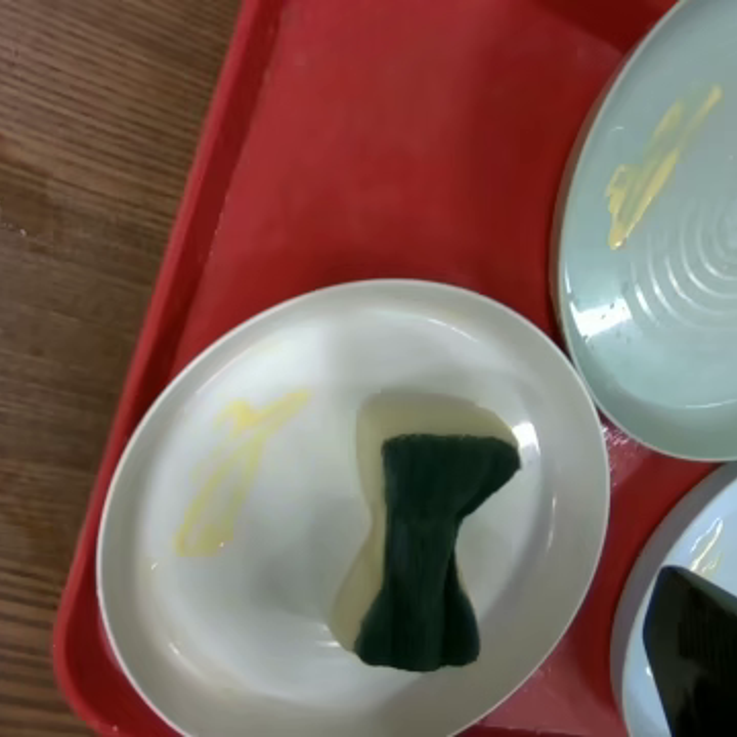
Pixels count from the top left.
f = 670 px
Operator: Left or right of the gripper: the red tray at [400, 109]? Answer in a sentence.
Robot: With respect to the fingers, the red tray at [400, 109] is located on the right.
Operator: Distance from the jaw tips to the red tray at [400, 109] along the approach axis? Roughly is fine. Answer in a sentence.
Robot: Looking down the gripper's axis, the fingertips are behind the red tray at [400, 109] by 16 centimeters.
